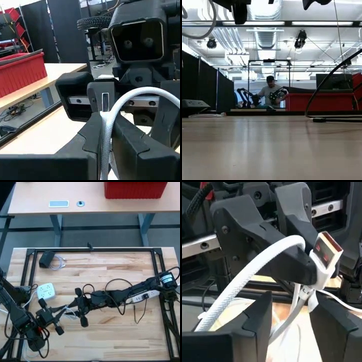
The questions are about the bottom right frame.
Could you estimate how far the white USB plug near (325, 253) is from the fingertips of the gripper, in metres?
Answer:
I'd put it at 0.048 metres.
